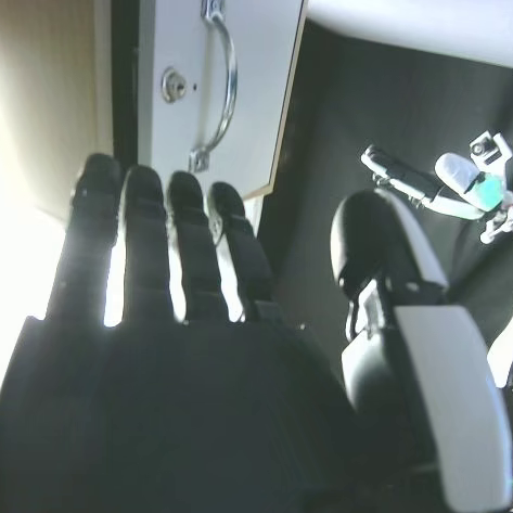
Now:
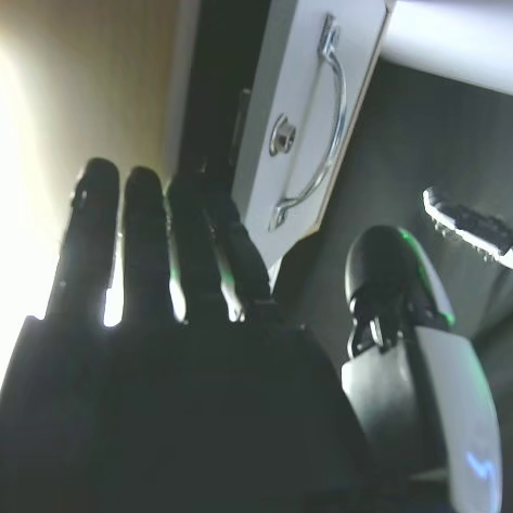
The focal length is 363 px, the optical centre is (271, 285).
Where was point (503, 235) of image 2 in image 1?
[429, 182]
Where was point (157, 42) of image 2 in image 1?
[84, 26]
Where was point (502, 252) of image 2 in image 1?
[430, 198]
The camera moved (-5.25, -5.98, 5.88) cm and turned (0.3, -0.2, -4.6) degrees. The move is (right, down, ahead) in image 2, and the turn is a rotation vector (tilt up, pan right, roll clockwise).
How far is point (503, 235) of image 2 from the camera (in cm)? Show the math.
Same point in image 1: (429, 182)
Lens distortion: small
With the camera's turn undone = (429, 182) rotated by (-0.3, 0.2, 4.6) degrees = (438, 197)
Disparity in x = 438 - 503 = -65 px
Pixels from centre = 438 - 271 = 167 px
Depth = (focal length × move right - pixels from centre × move ahead) / disparity = (363 × (-5.25) - 167 × 5.88) / (-65) = (-1905.75 - 981.96) / (-65) = -2887.71 / (-65) = 44.4 cm
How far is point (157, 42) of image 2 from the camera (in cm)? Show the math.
Same point in image 1: (84, 26)
Lens distortion: too large to triangulate
Estimated depth ≈ 17.3 cm
